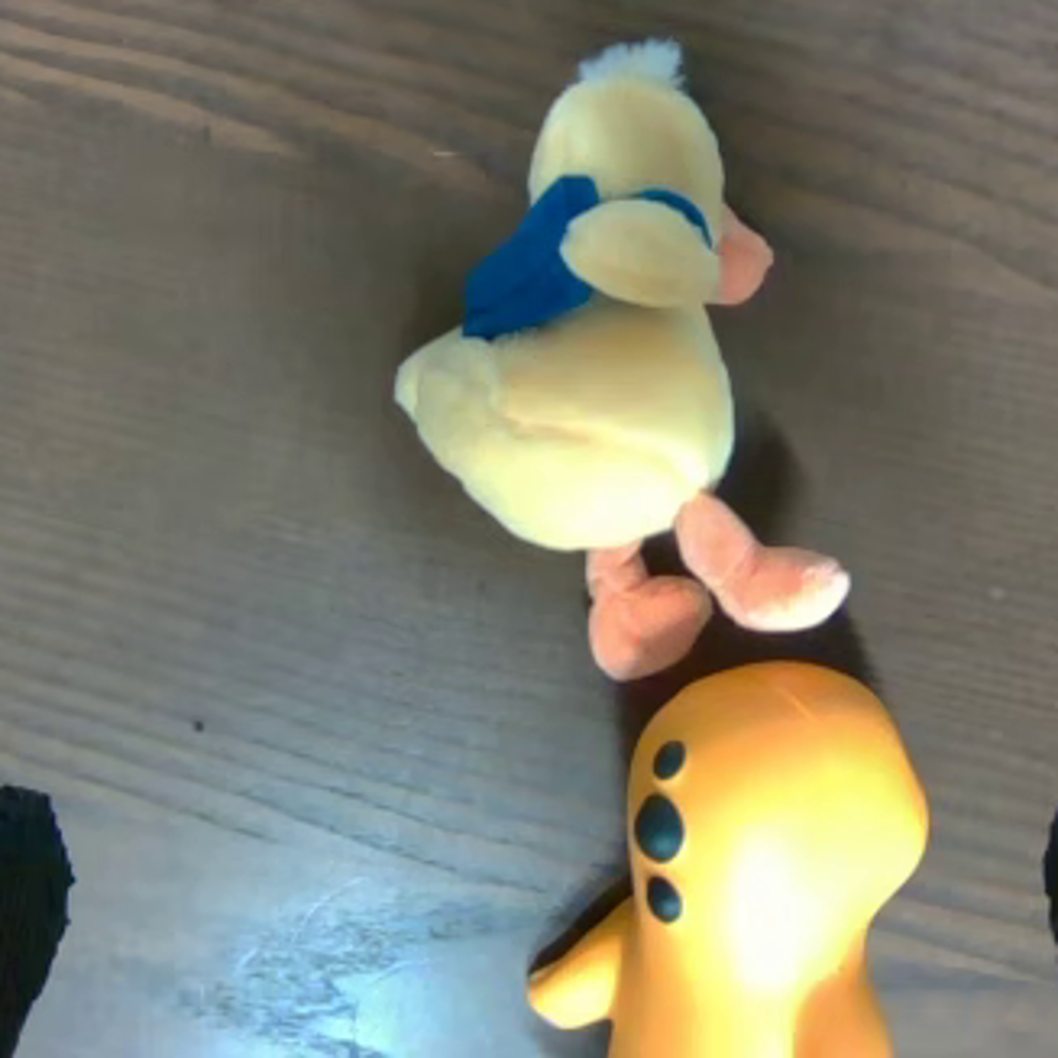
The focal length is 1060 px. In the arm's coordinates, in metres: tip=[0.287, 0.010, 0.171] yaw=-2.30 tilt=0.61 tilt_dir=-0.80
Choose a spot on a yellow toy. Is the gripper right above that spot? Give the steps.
Yellow toy: at (778, 797)
Spot straight below the gripper: (499, 714)
Gap right in the image ≈ 0.056 m
Gap up in the image ≈ -0.012 m
Image right, in the arm's axes = (cos(yaw), sin(yaw)) = (cos(-2.30), sin(-2.30)) = (-0.666, -0.746)
Image up, in the arm's axes = (-sin(yaw), cos(yaw)) = (0.746, -0.666)
Move = gap right × image right + gap up × image up = 0.056 × (-0.666, -0.746) + (-0.012) × (0.746, -0.666) = (-0.046, -0.034) m
New position = tip + move = (0.287, 0.010) + (-0.046, -0.034) = (0.241, -0.024) m
Distance to move = √((-0.046)² + (-0.034)²) = 0.057 m
Lined up (within 0.02 m)? 0.057 ≥ 0.02, so no
